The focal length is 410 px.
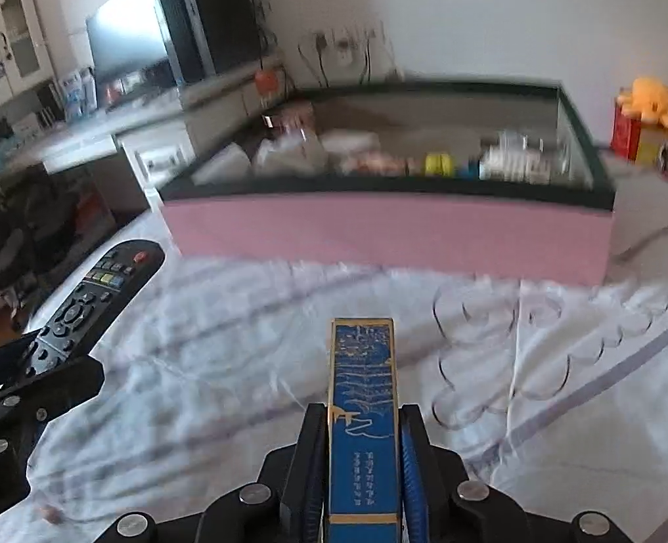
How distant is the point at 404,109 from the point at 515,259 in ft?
0.824

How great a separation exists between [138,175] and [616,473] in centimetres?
129.1

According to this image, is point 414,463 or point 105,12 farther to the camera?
point 105,12

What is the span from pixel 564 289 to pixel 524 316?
0.106 feet

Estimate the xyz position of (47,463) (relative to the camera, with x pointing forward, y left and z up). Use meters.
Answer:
(0.156, 0.154, -0.095)

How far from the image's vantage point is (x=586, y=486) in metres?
0.107

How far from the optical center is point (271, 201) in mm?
226

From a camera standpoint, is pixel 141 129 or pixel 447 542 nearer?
pixel 447 542

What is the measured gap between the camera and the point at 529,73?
101.2 centimetres

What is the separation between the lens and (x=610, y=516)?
94 mm

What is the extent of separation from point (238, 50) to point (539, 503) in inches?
52.25

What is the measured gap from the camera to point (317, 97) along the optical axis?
41.0 centimetres

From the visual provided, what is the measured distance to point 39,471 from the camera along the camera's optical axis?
15.2 centimetres

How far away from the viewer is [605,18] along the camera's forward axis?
2.612 ft

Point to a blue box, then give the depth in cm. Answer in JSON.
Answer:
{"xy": [362, 444], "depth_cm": 9.4}

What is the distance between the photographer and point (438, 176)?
18.4 centimetres

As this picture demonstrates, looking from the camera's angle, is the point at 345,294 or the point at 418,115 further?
the point at 418,115

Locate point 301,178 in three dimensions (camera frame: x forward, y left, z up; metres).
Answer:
(0.213, 0.017, 0.050)
